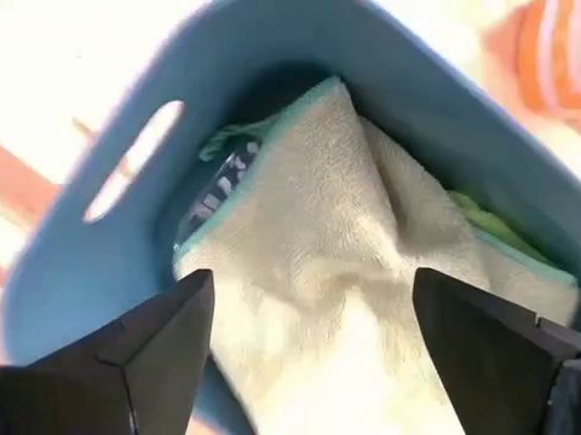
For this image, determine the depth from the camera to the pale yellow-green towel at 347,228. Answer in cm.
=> I'd estimate 17.8 centimeters.
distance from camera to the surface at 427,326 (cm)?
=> The depth is 9.9 centimeters.
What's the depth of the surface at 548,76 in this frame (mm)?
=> The camera is 206 millimeters from the surface at 548,76.
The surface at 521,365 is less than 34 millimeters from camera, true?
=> no
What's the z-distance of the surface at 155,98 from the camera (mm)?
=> It's 142 millimeters away.
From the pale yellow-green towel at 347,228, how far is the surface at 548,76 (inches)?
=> Best guess: 5.4 inches.
